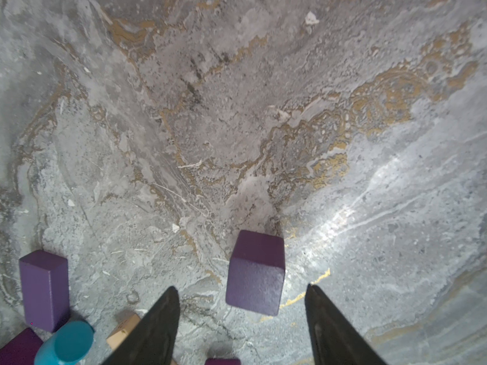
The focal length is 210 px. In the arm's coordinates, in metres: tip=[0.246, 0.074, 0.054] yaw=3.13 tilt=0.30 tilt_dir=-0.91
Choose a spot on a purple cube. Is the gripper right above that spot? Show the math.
Purple cube: pixel (255, 270)
Spot straight below the gripper: (251, 276)
Error right in the picture ≈ 0.002 m
Error up in the picture ≈ 0.004 m
Picture right, in the arm's axes = (cos(yaw), sin(yaw)) = (cos(3.13), sin(3.13)) = (-1.000, 0.012)
Picture up, in the arm's axes = (-sin(yaw), cos(yaw)) = (-0.012, -1.000)
Move = error right × picture right + error up × picture up = 0.002 × (-1.000, 0.012) + 0.004 × (-0.012, -1.000) = (-0.002, -0.004) m
Goal = tip + move = (0.246, 0.074) + (-0.002, -0.004) = (0.244, 0.070) m
Length of the move = √((-0.002)² + (-0.004)²) = 0.004 m
Lined up (within 0.02 m)? 0.004 < 0.02, so yes
